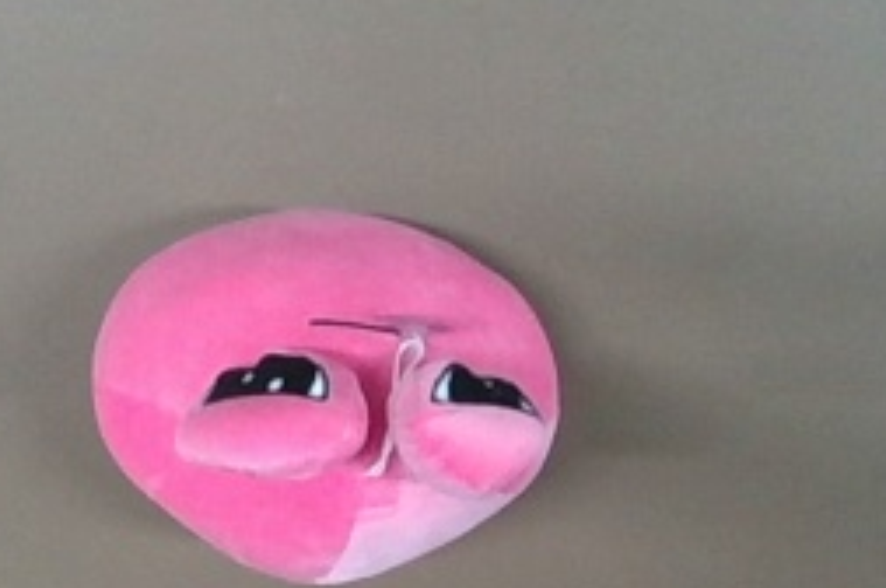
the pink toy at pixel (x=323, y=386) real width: 175 millimetres
